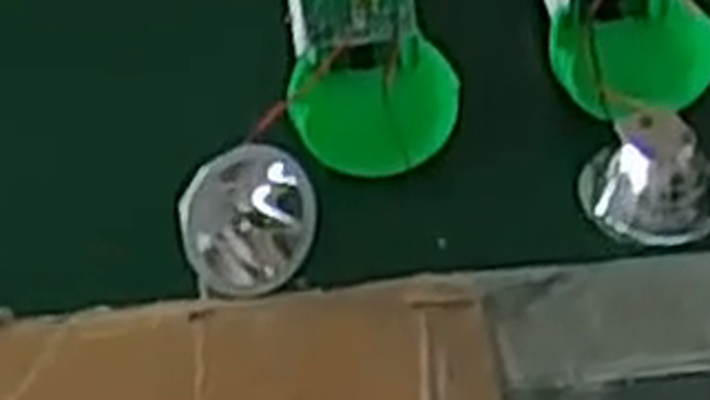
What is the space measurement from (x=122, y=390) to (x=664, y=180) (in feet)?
0.536

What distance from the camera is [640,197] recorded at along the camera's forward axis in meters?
0.479

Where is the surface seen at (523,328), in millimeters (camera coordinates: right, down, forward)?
(45, 34, 449)

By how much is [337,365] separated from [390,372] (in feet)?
0.047

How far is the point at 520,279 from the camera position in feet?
1.512

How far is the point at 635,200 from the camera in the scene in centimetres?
48.0

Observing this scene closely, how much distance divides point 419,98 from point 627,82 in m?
0.066

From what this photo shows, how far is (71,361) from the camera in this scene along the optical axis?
0.446m

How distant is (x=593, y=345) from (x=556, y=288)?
20 mm

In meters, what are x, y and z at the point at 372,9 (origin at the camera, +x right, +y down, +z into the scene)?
(0.005, -0.058, 0.507)

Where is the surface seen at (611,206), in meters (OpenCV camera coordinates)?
(0.074, 0.002, 0.485)

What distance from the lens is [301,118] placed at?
0.483m

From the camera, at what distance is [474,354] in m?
0.439

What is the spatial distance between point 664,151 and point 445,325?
0.084 meters

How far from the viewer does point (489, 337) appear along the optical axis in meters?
0.445

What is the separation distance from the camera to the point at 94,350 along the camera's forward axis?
44.8cm

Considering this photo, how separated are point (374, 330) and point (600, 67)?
12.2cm

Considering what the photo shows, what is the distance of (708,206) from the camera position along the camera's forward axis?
48.0 cm
